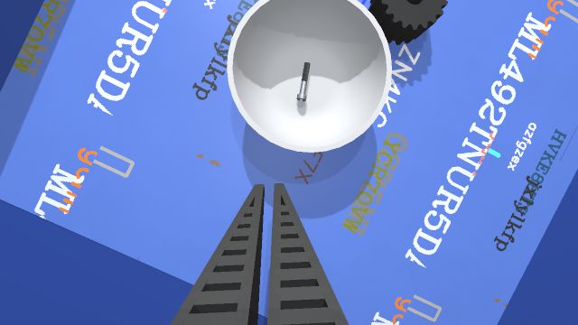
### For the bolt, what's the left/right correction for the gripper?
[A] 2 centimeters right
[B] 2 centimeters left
[A] 2 centimeters right

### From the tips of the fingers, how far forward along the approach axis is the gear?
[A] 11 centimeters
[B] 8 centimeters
[B] 8 centimeters

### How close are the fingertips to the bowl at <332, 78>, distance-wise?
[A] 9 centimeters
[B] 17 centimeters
[A] 9 centimeters

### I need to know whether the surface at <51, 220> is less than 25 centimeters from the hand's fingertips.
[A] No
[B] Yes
[B] Yes

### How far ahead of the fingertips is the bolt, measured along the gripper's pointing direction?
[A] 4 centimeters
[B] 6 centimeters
[B] 6 centimeters

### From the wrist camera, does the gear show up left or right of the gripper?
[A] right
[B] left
[A] right

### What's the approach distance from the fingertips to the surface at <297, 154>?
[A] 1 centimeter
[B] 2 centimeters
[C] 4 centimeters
[C] 4 centimeters

